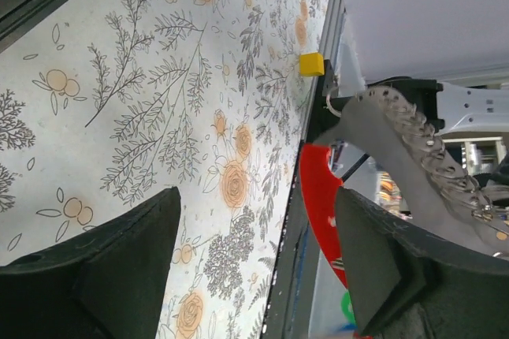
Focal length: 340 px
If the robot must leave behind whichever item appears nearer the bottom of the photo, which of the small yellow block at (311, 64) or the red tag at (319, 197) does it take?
The small yellow block.
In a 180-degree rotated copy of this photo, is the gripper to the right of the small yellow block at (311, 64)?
Yes.
